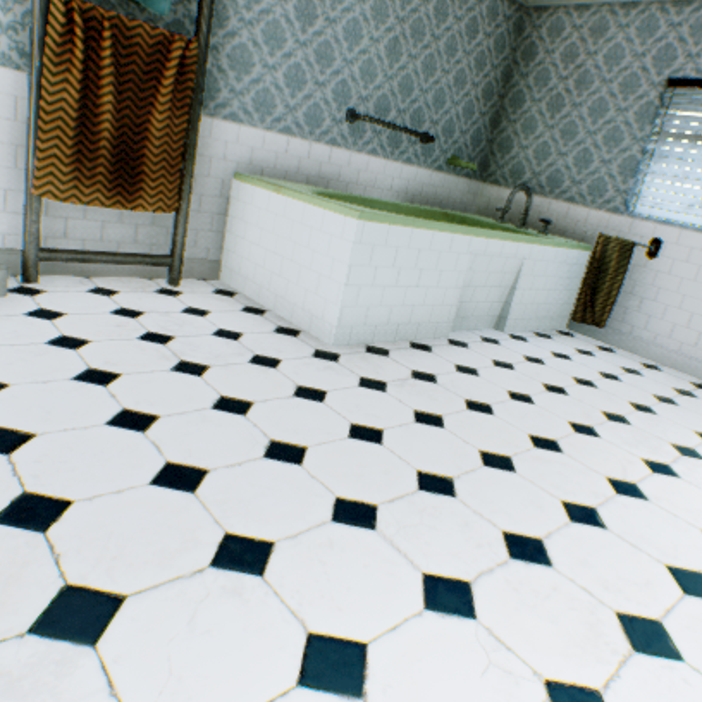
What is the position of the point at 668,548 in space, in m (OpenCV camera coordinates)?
(1.17, 0.72, 1.98)

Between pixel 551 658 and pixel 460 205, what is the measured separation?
16.8 ft

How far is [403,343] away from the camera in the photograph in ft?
12.3

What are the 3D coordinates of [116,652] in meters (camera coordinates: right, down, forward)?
(-0.49, 0.63, 1.23)

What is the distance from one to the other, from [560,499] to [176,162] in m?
3.05

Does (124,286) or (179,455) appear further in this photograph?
(124,286)

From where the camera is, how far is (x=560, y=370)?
3880mm

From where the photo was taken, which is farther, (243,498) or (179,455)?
(179,455)

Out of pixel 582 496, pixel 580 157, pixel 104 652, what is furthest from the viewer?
pixel 580 157

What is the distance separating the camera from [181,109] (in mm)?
3514

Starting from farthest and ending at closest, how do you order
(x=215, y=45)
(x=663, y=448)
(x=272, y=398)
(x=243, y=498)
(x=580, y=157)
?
(x=580, y=157)
(x=215, y=45)
(x=663, y=448)
(x=272, y=398)
(x=243, y=498)

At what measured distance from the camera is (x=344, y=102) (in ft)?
14.8

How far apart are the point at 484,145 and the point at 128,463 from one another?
5161 mm

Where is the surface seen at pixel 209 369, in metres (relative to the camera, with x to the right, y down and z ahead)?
(-0.68, 0.08, 2.72)

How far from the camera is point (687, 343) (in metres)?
4.51

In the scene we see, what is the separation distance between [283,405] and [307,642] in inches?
49.8

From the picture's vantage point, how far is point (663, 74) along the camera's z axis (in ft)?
14.7

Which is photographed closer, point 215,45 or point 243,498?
point 243,498

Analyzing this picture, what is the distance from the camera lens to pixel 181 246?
3881 mm

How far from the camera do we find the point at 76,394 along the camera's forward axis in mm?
2238

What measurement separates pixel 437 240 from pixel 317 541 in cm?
247

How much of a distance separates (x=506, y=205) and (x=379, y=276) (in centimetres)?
241

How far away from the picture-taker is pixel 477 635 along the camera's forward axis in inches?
56.6
